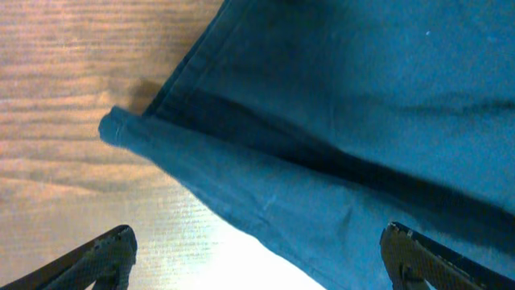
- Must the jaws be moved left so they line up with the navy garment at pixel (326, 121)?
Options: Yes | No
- No
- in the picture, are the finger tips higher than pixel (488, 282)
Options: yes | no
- yes
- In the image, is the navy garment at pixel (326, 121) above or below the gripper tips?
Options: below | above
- above
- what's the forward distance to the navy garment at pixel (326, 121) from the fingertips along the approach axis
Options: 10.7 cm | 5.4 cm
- 10.7 cm
